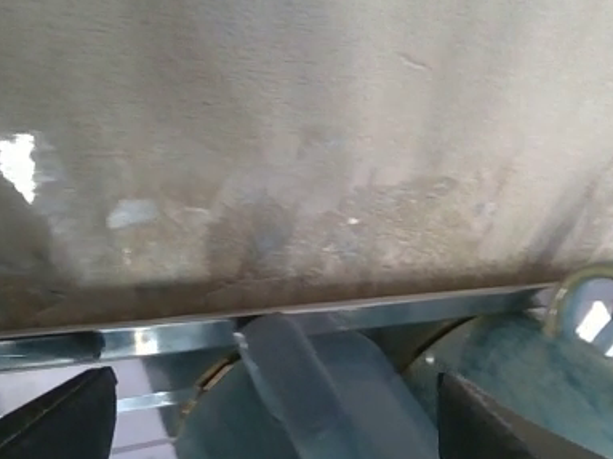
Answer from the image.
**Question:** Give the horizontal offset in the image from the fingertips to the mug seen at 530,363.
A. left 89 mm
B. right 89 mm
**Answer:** B. right 89 mm

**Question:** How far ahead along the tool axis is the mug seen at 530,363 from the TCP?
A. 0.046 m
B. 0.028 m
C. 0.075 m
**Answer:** A. 0.046 m

